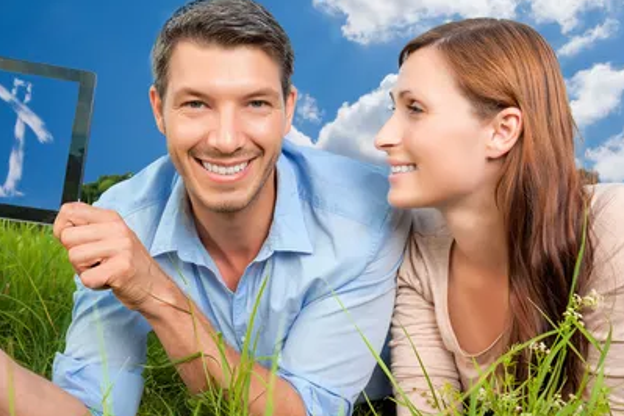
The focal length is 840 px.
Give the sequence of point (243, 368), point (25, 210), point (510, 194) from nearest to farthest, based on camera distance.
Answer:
1. point (243, 368)
2. point (510, 194)
3. point (25, 210)

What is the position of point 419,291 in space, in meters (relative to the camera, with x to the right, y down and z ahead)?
(0.36, 0.28, 2.82)

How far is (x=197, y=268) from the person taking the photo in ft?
9.26

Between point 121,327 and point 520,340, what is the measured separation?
1.25 meters

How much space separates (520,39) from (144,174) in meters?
1.37

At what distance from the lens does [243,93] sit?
8.57 ft

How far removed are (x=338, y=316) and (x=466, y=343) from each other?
457mm

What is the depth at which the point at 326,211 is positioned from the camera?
2787 mm

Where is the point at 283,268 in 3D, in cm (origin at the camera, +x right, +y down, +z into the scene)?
(-9, 19, 272)

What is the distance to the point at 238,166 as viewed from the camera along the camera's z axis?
2.61 m

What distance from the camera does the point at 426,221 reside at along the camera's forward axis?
9.50ft

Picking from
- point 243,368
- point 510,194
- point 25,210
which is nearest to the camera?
point 243,368

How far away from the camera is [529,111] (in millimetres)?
2434

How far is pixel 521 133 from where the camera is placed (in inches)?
97.3

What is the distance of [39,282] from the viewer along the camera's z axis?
3.82 m

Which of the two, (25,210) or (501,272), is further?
(25,210)

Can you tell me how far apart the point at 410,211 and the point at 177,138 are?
848 mm

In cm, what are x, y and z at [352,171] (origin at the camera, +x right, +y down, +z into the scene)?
(14, -13, 294)

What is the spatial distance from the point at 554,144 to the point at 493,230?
0.32 m

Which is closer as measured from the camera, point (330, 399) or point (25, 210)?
point (330, 399)

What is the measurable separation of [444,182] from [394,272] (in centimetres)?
48

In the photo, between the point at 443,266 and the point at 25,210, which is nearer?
the point at 443,266

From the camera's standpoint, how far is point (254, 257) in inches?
112
